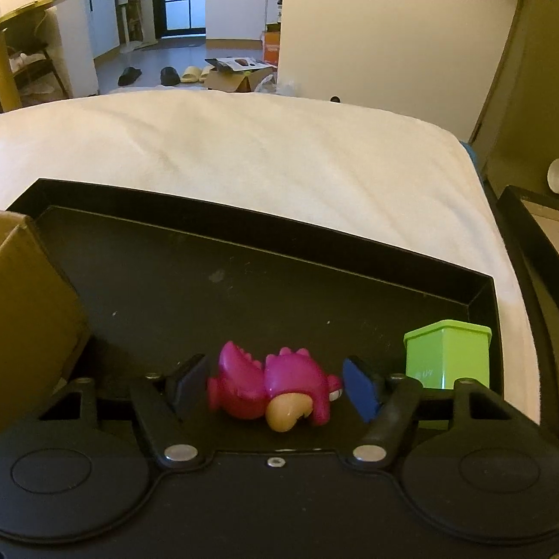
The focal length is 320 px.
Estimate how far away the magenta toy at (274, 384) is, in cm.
13.4
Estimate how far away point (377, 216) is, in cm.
25.7
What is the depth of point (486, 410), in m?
0.069
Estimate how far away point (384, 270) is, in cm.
21.5
